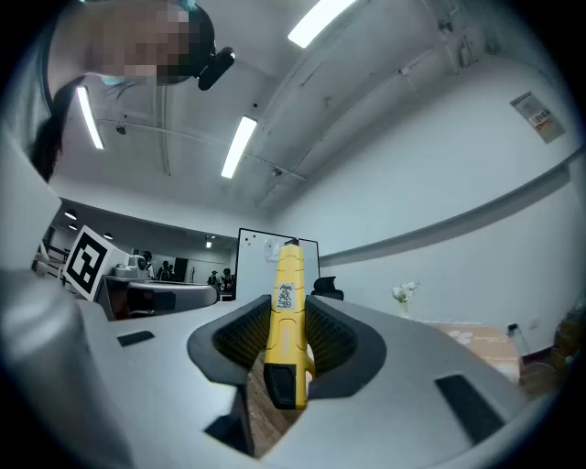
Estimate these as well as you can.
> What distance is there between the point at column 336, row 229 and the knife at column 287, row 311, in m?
approximately 1.90 m
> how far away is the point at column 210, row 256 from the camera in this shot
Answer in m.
approximately 4.77 m
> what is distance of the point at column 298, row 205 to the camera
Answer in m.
approximately 2.78 m
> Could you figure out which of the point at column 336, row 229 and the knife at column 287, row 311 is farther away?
the point at column 336, row 229
